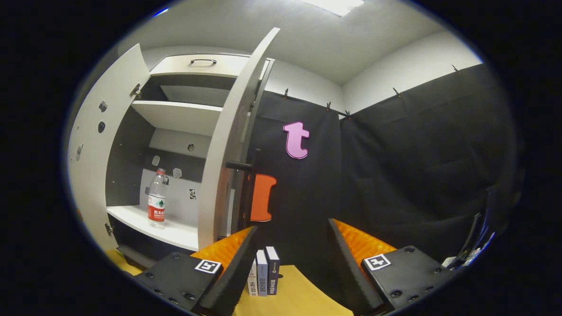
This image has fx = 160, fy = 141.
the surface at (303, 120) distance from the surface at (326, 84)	130.8 cm
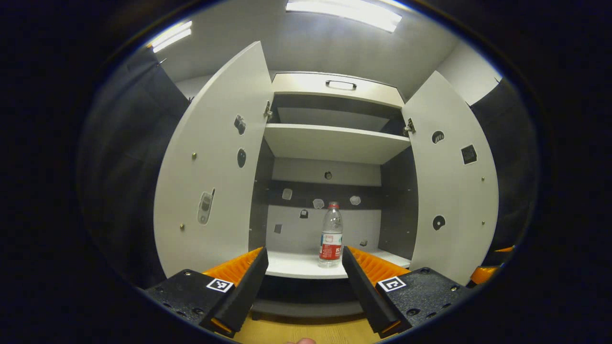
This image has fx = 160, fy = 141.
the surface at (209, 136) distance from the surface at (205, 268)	20.7 cm
